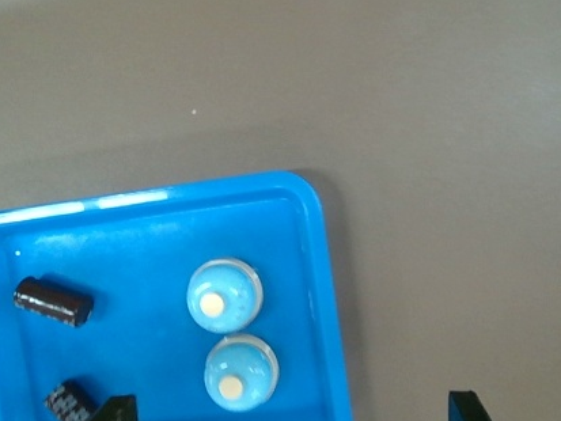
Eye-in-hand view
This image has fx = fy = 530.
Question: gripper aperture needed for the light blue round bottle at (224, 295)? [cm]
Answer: Best guess: 6.3 cm.

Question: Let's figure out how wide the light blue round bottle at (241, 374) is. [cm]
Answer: Somewhere near 6.2 cm.

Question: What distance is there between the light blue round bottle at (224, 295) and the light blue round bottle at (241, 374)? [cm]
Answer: Close to 6.8 cm.

